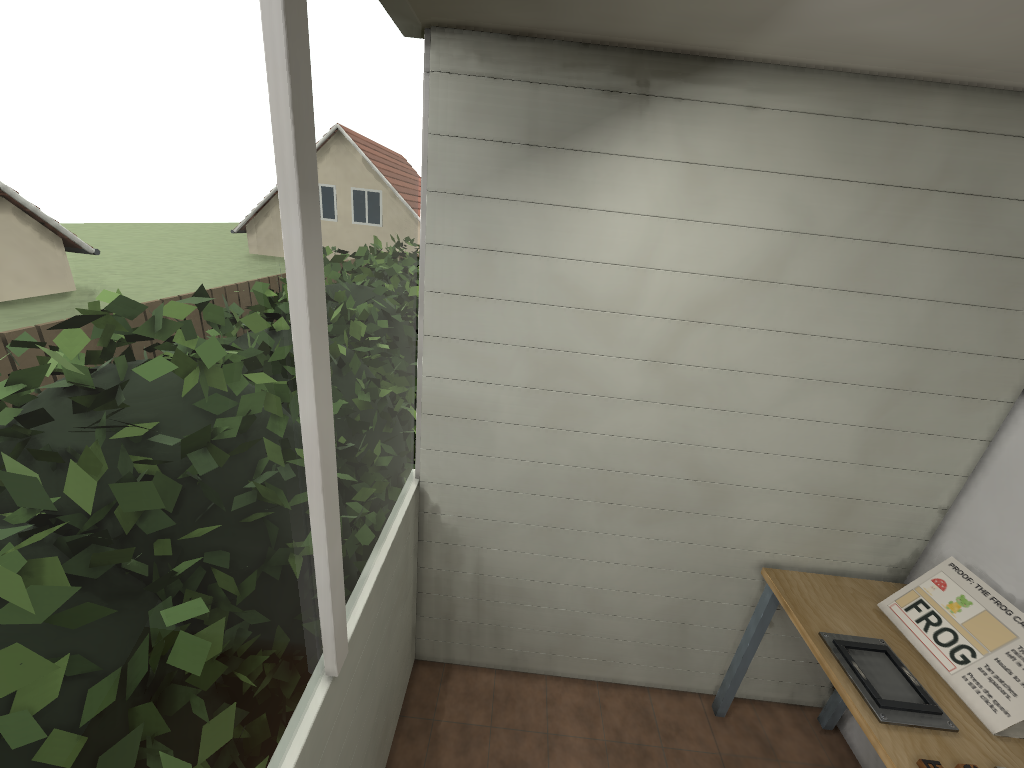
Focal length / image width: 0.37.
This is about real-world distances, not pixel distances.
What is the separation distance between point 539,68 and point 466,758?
2460 mm

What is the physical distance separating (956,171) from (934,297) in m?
0.358

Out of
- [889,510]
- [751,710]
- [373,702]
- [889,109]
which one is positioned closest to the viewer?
[889,109]

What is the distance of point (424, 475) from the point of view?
1.615m

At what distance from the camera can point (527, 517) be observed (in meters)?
1.667

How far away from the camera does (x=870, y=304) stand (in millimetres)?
1297

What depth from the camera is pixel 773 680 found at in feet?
6.412

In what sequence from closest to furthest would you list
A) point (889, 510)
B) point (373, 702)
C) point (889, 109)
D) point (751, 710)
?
point (889, 109), point (373, 702), point (889, 510), point (751, 710)

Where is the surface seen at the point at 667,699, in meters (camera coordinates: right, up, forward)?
(0.746, -1.513, 1.966)

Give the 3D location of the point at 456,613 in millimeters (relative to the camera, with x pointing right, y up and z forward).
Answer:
(-255, -1056, 1887)

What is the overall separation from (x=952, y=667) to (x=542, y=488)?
1.392 meters

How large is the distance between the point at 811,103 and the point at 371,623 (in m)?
1.898

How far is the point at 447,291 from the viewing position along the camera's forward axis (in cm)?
134.5

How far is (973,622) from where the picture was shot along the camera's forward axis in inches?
51.49

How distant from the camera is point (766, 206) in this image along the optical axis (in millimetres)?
1209

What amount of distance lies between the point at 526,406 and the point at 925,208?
4.346 ft

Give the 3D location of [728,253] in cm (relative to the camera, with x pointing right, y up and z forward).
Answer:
(66.6, 40.1, 126.1)

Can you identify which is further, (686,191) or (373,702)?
(373,702)

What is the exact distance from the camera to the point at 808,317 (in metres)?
1.321

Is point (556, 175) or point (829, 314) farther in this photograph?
point (829, 314)

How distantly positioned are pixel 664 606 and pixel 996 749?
37.34 inches

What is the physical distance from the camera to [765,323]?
133.4 centimetres
